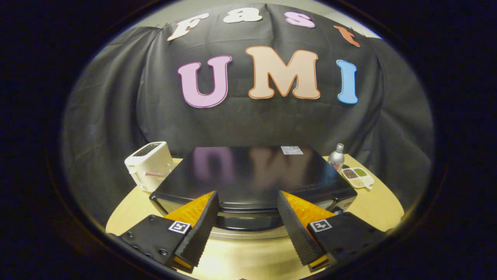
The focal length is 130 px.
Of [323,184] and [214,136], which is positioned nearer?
[323,184]

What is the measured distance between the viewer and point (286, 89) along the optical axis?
53.7 centimetres

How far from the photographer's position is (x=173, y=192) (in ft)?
0.529

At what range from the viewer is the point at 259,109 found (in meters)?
0.594

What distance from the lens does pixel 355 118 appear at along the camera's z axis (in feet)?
1.928

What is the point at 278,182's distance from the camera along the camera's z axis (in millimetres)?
191

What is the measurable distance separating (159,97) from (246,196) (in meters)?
0.781

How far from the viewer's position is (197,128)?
2.103 feet

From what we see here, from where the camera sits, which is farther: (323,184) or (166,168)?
(166,168)

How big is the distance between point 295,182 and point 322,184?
0.154 ft

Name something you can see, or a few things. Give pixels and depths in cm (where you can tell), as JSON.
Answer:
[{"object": "small white sticker", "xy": [291, 150], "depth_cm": 30.7}, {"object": "white pop-up toaster", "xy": [149, 165], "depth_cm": 32.7}, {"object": "small silver bottle", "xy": [336, 157], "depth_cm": 37.4}, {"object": "white divided dish", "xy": [357, 177], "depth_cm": 40.3}, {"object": "toaster oven", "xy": [252, 175], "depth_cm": 21.4}, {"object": "pale wooden table", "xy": [248, 260]}]

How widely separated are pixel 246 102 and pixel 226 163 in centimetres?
42.9

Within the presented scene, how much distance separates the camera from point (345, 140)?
0.661m

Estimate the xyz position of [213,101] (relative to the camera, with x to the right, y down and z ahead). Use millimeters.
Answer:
(-189, -247, 577)

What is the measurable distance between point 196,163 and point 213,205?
0.154 metres

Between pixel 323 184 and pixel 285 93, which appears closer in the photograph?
pixel 323 184

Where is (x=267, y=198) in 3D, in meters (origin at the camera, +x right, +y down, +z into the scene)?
(0.021, 0.084, 0.161)

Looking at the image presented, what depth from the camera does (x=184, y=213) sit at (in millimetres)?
86
